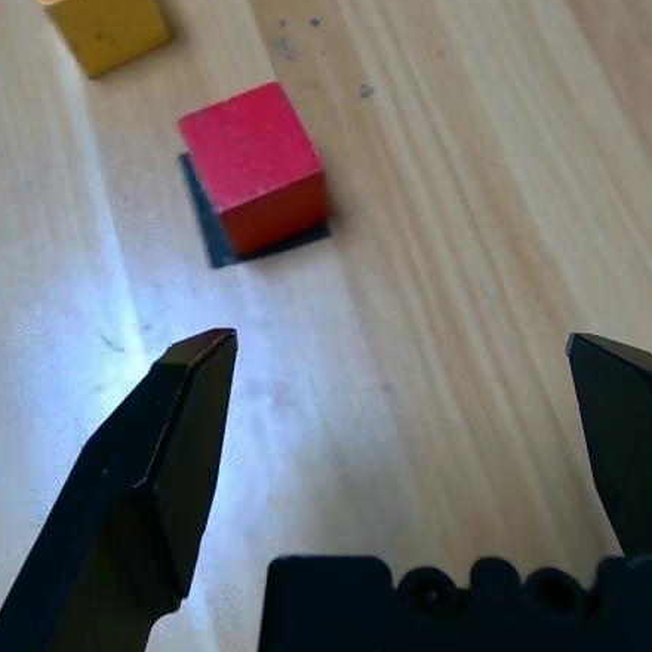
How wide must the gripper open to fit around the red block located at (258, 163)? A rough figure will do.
4 cm

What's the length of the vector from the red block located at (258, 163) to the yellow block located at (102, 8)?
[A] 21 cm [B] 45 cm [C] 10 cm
[C] 10 cm

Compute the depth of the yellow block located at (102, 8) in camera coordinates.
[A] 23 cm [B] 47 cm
[A] 23 cm

